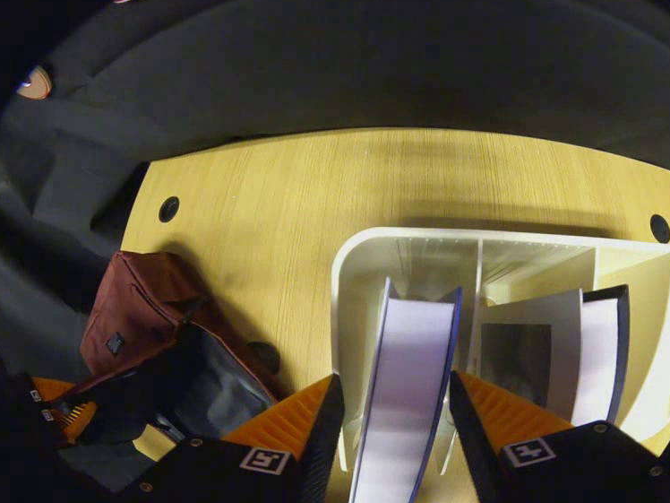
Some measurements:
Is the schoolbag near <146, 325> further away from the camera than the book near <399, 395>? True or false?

True.

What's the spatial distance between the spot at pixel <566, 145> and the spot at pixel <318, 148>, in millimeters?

388 mm.

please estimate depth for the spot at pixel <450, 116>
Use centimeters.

29.0 cm.

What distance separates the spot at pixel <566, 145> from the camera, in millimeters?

312 mm.

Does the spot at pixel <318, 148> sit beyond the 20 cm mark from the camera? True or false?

True.

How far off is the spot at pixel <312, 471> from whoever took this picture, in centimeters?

7.1 cm.

